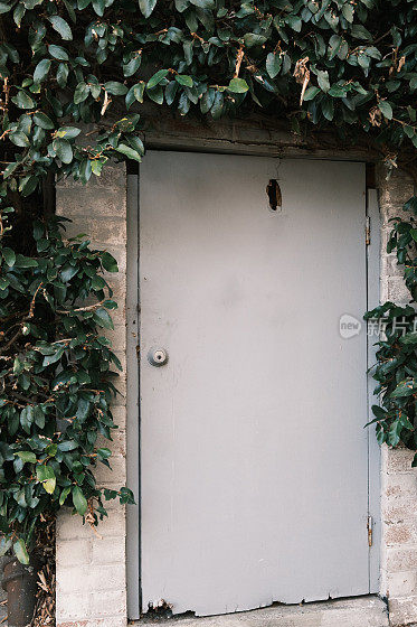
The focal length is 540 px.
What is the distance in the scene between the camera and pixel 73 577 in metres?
2.17

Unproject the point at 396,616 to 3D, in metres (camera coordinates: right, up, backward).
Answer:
(0.88, -1.43, -2.50)

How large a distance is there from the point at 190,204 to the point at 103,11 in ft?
2.57

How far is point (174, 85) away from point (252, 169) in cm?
57

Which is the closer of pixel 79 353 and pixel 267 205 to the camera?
pixel 79 353

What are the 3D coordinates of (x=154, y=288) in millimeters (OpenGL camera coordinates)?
(-230, 107, -2329)

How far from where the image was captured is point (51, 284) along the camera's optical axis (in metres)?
1.97

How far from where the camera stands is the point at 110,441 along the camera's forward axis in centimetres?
223

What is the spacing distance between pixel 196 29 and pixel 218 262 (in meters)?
0.90

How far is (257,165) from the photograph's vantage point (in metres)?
2.44

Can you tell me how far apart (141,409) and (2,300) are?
0.73 m

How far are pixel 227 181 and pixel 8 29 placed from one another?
3.35 ft

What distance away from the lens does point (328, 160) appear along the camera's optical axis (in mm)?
2524

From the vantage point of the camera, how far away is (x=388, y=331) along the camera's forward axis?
8.05ft

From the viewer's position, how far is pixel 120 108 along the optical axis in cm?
221

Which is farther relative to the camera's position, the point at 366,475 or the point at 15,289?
the point at 366,475

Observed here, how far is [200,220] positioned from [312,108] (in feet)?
2.10

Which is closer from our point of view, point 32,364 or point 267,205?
point 32,364

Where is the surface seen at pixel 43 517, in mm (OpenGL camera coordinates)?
(-644, -795, -2101)

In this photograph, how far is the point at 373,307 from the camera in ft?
8.43

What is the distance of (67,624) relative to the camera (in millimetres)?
2175
